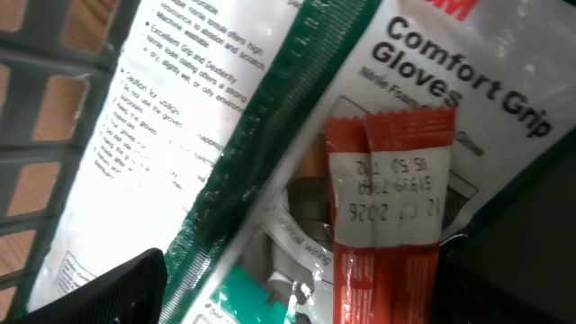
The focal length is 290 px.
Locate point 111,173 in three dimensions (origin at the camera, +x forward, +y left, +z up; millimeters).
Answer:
(123, 76, -5)

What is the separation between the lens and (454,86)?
0.082m

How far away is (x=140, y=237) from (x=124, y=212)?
0.041 feet

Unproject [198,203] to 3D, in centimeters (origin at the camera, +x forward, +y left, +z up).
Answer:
(11.1, 3.5, -1.6)

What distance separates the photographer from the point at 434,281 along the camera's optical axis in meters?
0.081

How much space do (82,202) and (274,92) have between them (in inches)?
4.07

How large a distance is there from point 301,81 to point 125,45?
71 millimetres

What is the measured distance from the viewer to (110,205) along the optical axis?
0.125m

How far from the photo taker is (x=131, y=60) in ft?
0.365

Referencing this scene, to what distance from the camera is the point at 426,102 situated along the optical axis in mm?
85

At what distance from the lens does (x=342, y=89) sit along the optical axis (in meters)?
0.091

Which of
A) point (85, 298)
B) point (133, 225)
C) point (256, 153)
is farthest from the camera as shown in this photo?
point (133, 225)

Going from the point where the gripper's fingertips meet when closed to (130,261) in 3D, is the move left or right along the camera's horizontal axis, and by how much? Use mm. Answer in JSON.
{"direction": "left", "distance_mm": 45}

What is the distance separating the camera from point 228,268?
0.360 feet

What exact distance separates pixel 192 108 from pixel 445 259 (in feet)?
0.316

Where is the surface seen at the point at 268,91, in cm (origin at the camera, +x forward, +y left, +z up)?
(9.7, 0.7, 2.4)

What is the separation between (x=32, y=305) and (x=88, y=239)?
6.0 cm

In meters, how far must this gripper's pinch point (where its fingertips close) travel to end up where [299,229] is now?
0.012

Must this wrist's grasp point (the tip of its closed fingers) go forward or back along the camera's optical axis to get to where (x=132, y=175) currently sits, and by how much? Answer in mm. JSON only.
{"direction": "forward", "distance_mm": 24}

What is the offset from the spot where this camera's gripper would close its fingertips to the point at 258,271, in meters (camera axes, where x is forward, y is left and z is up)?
(0.011, 0.010, -0.006)

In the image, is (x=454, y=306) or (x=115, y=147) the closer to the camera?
(x=454, y=306)

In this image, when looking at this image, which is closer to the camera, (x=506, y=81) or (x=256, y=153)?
(x=506, y=81)

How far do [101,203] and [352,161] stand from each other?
0.111 m

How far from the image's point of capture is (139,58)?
0.110 metres

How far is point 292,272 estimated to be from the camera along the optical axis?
0.102 meters

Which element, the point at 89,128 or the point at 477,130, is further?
the point at 89,128

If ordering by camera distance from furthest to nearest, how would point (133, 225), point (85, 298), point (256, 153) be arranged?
1. point (133, 225)
2. point (256, 153)
3. point (85, 298)
